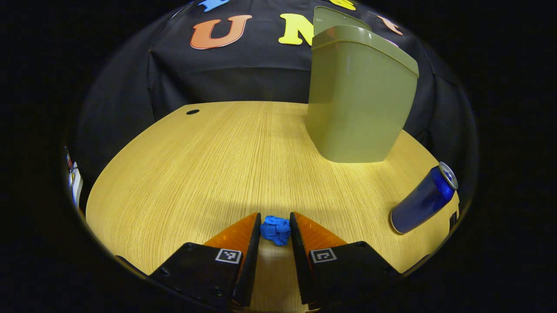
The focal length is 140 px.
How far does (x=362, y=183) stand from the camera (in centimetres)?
19.3

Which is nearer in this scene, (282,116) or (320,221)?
(320,221)

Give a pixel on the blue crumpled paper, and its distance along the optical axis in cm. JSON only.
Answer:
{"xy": [275, 230], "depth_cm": 11.5}

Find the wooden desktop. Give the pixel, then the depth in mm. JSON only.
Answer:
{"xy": [208, 165], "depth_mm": 205}

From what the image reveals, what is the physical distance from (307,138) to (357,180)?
149 millimetres

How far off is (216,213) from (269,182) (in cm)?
8.5

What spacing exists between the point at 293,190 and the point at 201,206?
4.75 inches

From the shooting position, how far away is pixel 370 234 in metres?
0.12

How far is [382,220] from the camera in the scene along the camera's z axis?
0.442 feet

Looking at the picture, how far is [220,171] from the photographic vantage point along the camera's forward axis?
0.20 meters

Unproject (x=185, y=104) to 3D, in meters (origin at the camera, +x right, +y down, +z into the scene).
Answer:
(-0.445, -0.308, 0.524)

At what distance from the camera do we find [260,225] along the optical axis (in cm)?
12.4

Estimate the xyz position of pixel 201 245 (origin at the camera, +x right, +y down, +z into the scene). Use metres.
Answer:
(-0.049, 0.064, 0.064)

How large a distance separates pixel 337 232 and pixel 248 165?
16.6cm

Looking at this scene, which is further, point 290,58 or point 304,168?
point 290,58

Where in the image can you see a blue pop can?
(424, 199)

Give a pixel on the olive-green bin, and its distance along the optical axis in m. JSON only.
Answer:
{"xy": [359, 95], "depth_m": 0.144}

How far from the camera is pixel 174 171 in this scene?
0.611 feet

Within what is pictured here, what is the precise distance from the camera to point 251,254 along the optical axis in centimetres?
7.1

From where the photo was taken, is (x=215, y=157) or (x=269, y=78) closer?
(x=215, y=157)

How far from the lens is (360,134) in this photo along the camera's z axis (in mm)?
188
